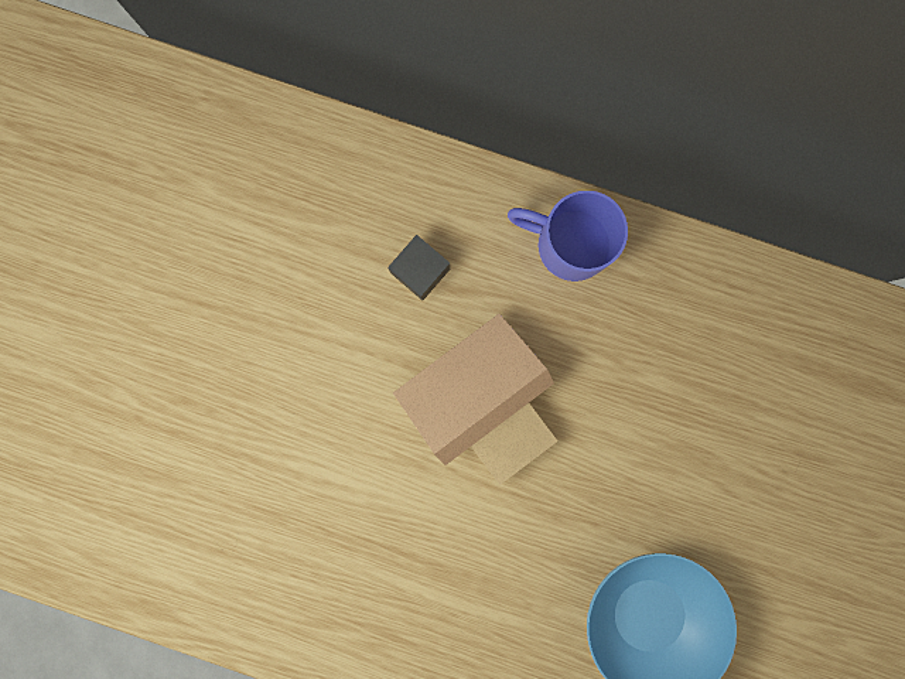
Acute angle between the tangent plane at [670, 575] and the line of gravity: 52°
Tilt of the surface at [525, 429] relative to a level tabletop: 0°
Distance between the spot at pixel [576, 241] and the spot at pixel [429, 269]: 16 centimetres
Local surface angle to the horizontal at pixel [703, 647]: 45°
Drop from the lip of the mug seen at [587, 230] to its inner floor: 7 centimetres
